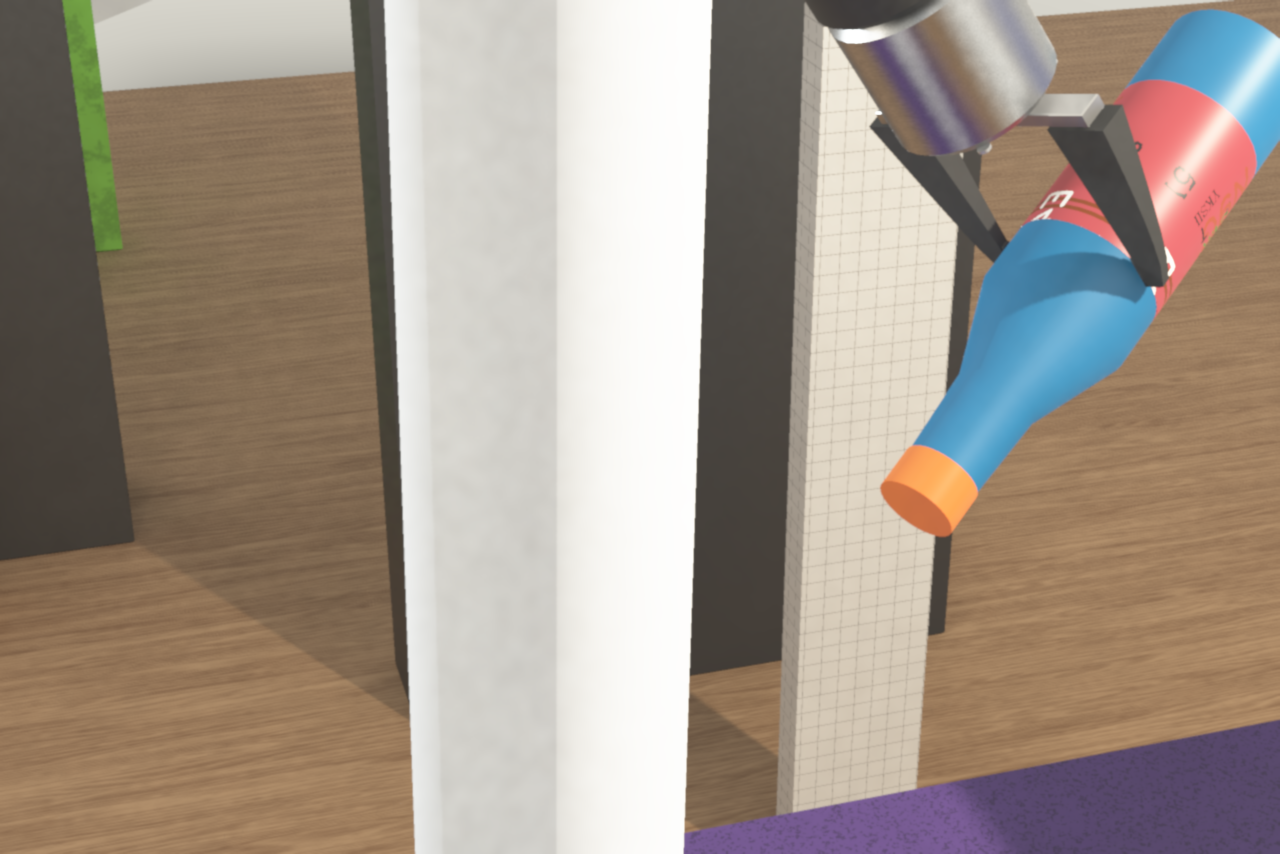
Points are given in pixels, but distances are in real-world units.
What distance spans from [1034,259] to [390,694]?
1806 mm

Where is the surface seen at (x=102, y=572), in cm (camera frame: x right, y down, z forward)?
(-74.5, 20.2, 267.2)

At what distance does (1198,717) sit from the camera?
7.712 feet

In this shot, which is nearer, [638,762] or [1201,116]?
[638,762]

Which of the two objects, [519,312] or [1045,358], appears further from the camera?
[1045,358]

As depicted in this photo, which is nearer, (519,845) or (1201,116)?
(519,845)

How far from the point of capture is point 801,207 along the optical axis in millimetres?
1762

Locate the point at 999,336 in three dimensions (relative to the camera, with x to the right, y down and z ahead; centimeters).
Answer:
(12.9, -3.3, 69.3)

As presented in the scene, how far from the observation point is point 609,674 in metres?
0.44

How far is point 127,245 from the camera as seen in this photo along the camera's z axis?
3827 mm

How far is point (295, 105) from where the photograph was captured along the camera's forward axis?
4.69 metres

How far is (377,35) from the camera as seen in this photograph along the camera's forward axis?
197.3 centimetres

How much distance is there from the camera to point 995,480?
2.91 m

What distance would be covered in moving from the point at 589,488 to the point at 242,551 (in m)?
2.37

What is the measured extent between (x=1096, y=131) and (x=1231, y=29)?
0.13 m

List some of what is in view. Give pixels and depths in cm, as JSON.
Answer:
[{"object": "bottle", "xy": [1081, 269], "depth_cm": 69.0}]

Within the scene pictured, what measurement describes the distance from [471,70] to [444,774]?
0.567 feet

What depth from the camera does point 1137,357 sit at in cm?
332.2
